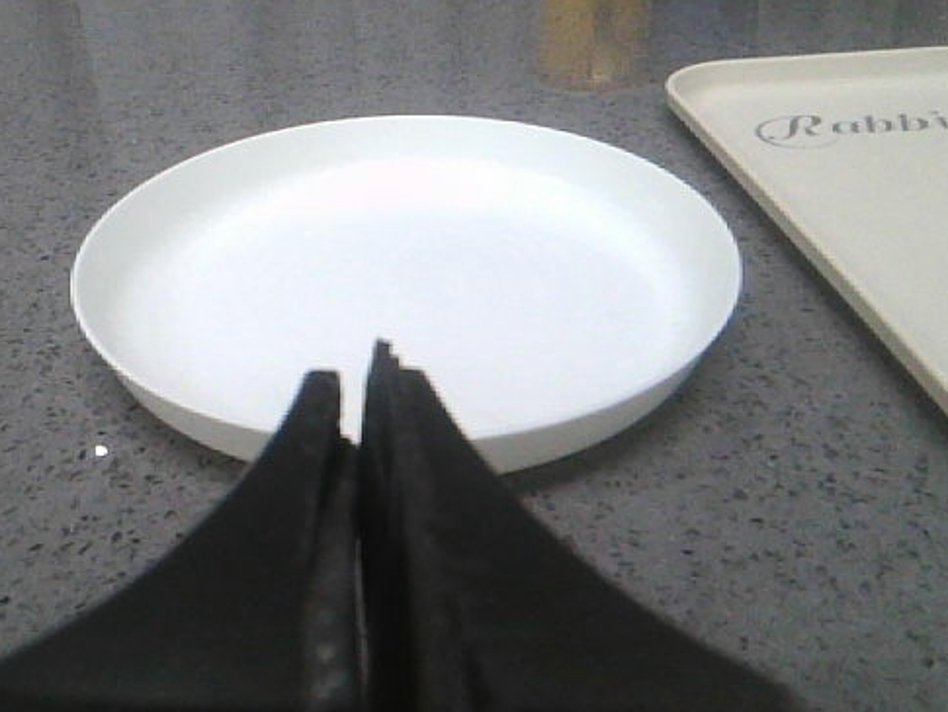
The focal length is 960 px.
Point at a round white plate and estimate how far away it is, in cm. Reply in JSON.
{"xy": [407, 272], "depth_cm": 29.2}
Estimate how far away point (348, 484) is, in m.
0.104
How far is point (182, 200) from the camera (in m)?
0.315
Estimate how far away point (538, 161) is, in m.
0.334
